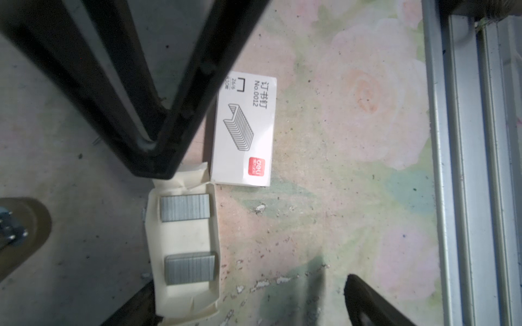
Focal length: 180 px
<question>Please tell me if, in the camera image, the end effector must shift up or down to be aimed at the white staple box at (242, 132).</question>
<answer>up</answer>
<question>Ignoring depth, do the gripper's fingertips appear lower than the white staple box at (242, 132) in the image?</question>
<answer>yes</answer>
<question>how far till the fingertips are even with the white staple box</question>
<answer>3.3 centimeters</answer>
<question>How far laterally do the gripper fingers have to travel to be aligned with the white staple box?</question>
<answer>0.5 centimeters left</answer>
